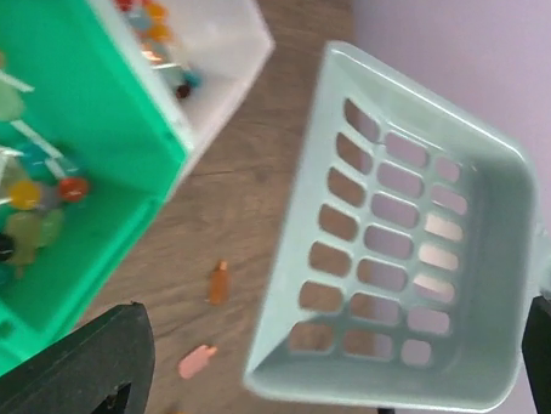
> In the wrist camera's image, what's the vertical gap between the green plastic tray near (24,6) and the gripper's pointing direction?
0.044 m up
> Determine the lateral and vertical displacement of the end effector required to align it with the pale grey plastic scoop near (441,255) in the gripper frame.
0.036 m right; 0.030 m down
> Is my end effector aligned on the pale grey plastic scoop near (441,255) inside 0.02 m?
No
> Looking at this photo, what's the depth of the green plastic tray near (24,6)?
0.209 m
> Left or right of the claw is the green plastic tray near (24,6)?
Left
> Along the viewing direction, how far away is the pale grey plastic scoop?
0.165 m
